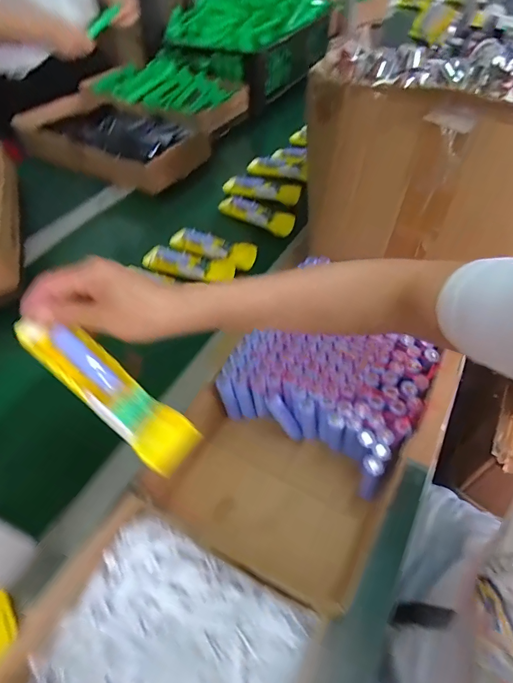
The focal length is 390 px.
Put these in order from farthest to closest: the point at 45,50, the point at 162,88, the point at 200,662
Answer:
the point at 162,88 > the point at 45,50 > the point at 200,662

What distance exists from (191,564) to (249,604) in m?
0.065

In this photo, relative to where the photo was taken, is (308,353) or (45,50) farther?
(45,50)

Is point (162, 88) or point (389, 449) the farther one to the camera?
point (162, 88)

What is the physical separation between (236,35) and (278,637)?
4.198ft

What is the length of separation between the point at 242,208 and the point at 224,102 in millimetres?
399

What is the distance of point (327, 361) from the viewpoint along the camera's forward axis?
469mm

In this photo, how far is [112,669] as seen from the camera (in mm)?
314

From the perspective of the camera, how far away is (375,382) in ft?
1.455

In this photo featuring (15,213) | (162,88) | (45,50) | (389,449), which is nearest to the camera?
(389,449)

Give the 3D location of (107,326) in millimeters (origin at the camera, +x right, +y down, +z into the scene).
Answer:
(-128, -12, 339)

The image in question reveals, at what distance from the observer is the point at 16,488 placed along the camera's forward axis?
0.818m

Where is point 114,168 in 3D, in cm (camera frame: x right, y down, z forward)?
(-28.7, -34.9, 82.8)

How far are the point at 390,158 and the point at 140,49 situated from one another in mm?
1031

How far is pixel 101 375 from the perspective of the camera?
1.086ft

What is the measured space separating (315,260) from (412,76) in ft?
0.791

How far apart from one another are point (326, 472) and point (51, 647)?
0.309 meters

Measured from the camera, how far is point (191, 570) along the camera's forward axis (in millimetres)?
351

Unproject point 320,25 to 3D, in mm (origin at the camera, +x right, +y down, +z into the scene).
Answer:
(172, -834, 1089)

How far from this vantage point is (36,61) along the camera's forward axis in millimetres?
939

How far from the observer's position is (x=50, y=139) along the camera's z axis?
849 millimetres

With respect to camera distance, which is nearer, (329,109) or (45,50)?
(329,109)

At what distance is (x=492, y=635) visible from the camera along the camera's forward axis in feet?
0.710
